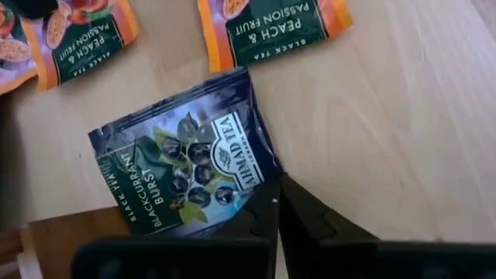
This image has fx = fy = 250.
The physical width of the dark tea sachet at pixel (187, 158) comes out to 6.9 centimeters.
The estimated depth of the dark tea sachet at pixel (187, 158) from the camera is 10.1 centimeters.
